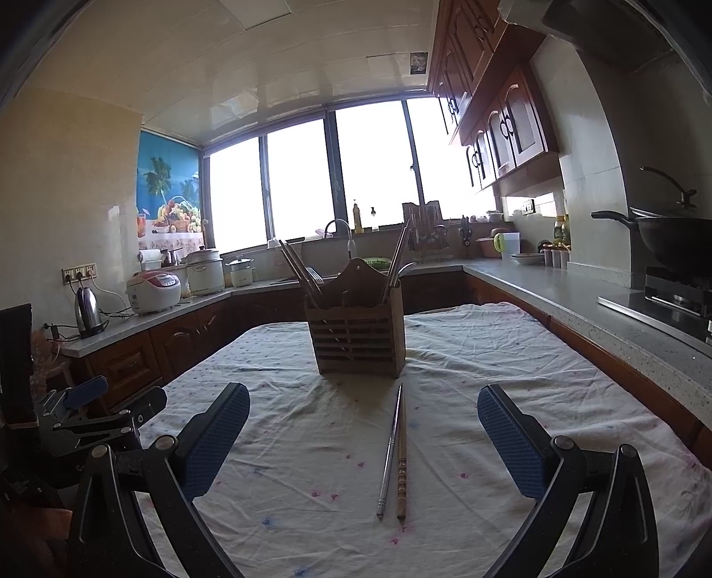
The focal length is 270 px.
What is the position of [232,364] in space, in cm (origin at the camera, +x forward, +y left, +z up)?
(51.1, 26.5, -12.4)

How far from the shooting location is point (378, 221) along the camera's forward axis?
207.1 centimetres

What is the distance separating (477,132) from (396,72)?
32.24 inches

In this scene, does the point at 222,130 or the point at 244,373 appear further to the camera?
the point at 222,130

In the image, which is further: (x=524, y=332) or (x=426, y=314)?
(x=426, y=314)

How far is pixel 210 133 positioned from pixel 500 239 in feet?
8.215

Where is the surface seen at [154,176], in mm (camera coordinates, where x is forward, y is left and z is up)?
(1495, 1609, 989)

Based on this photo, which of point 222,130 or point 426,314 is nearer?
point 426,314

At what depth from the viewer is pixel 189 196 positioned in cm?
192.0

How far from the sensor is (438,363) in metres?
0.409

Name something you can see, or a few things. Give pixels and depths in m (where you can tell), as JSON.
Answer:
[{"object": "wooden chopstick", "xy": [402, 458], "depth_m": 0.224}, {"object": "clothed table", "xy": [512, 365], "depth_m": 0.360}, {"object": "slatted wooden utensil holder", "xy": [358, 331], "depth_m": 0.399}, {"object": "stove", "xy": [676, 295]}]

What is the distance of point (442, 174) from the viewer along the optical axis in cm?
196.8

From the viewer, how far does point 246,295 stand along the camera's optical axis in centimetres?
152.9

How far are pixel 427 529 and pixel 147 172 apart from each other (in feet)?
7.866

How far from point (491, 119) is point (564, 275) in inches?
37.86

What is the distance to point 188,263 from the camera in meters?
1.486

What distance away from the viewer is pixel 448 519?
148 mm

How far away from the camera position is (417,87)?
1725mm
